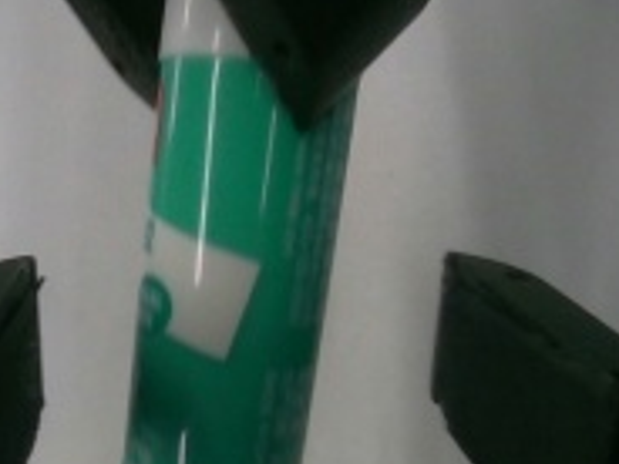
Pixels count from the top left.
Query: Give me the range from the camera to pixel (290, 45).
Result: 3.0 in
Query: From the camera's point of view, which is nearer: pixel (183, 200) or pixel (132, 176)?
Result: pixel (183, 200)
Query: From the viewpoint of this shot, is pixel (267, 435) under 7.4 in away? (yes/no)
Result: yes
Query: Has pixel (31, 75) got more than 6 in of space between it and the camera? (yes/no)
Result: yes
Query: Taking depth into account, what's the distance between pixel (183, 200) and pixel (267, 435)?
Result: 1.2 in
Query: Quick one: depth of pixel (58, 260)?
Result: 9.1 in
